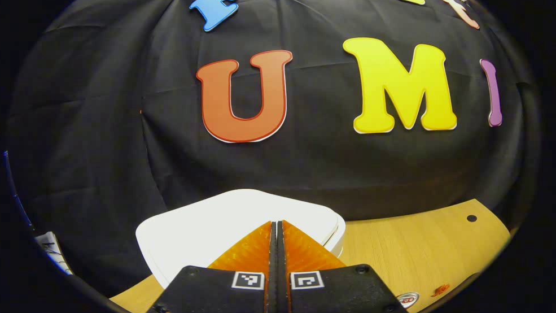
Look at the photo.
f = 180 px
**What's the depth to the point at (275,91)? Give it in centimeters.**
59.8 cm

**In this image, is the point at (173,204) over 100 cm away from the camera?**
no

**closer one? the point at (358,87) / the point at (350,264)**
the point at (350,264)

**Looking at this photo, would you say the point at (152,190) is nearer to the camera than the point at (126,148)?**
no

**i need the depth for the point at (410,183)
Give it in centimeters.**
56.7 cm

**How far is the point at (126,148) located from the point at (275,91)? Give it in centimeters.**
61.7 cm

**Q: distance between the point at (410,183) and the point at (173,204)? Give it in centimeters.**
93.8 cm

